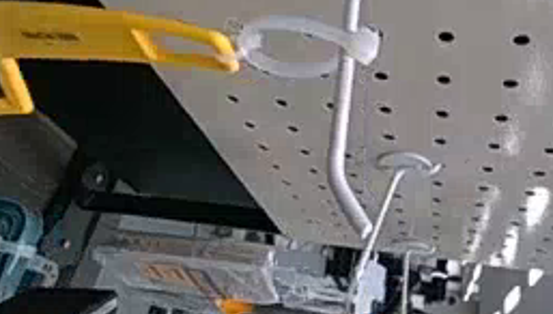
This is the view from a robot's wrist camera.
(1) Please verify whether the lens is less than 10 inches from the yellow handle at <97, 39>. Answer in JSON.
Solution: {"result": true}
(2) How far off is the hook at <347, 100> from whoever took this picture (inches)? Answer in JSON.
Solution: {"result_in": 4}
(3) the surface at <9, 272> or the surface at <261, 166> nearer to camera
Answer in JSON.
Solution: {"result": "surface at <9, 272>"}
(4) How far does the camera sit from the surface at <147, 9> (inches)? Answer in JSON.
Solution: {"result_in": 9}
